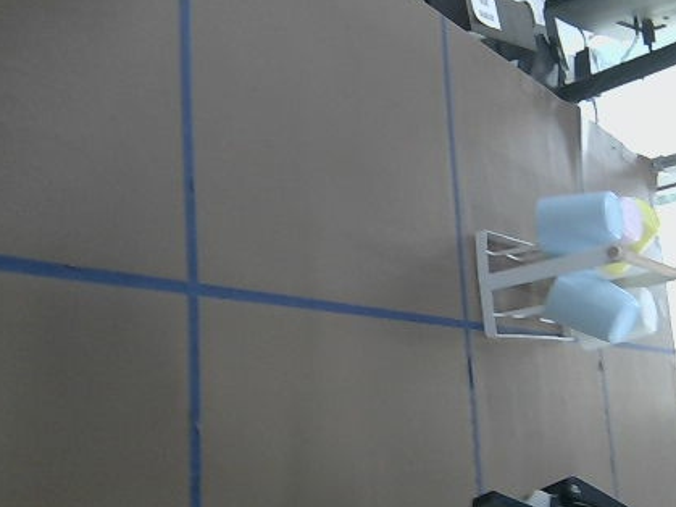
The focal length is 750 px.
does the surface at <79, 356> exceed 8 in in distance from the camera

Yes

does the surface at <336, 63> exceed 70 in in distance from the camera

No

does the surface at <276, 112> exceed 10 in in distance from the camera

Yes

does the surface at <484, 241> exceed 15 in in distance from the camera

Yes

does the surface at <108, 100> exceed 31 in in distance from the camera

No

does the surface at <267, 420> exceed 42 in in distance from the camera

No

